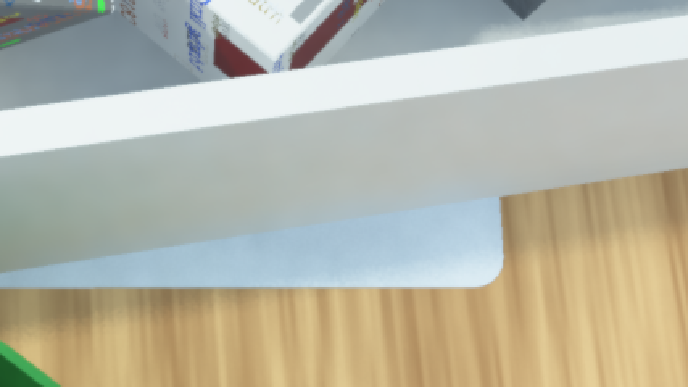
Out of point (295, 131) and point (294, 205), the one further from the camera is point (294, 205).
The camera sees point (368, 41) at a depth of 58.6 centimetres.
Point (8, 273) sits 54.9 centimetres from the camera.
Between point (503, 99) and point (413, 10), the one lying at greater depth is point (413, 10).
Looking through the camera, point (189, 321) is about 55.1 centimetres away.
